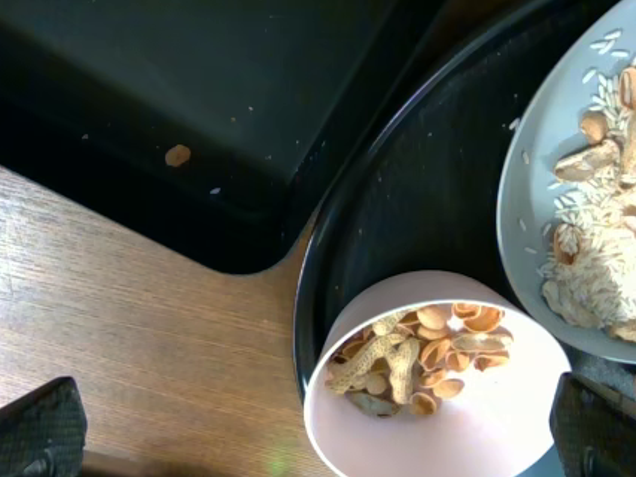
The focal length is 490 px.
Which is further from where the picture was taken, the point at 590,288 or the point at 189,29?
the point at 590,288

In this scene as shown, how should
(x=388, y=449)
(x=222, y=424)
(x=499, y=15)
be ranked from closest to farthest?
(x=499, y=15), (x=388, y=449), (x=222, y=424)

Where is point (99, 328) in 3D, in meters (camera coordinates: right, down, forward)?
(-0.121, 0.050, 0.267)

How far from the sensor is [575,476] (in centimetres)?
8.8

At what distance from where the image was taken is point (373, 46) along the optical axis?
198mm

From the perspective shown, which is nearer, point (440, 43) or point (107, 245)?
point (440, 43)

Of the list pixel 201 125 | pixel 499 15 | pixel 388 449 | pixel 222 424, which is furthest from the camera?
pixel 222 424

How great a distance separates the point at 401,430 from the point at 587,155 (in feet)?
0.55

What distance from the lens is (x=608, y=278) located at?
0.24 m

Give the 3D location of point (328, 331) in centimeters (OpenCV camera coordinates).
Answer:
(0.5, 4.8, 25.2)

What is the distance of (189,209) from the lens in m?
0.22

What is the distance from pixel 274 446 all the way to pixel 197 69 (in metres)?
0.23

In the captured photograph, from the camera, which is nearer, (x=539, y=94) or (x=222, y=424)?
(x=539, y=94)

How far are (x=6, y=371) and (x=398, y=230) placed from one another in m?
0.24

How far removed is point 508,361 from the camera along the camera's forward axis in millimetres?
250

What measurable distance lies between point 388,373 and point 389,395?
0.71 inches

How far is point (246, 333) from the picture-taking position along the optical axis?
266 mm

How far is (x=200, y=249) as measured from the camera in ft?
0.68

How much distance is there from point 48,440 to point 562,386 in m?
0.09

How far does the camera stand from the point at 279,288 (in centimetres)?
25.4

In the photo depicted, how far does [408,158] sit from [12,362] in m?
0.25

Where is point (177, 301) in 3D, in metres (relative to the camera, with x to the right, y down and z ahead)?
(-0.075, 0.034, 0.259)

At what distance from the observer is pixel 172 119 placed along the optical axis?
8.42 inches
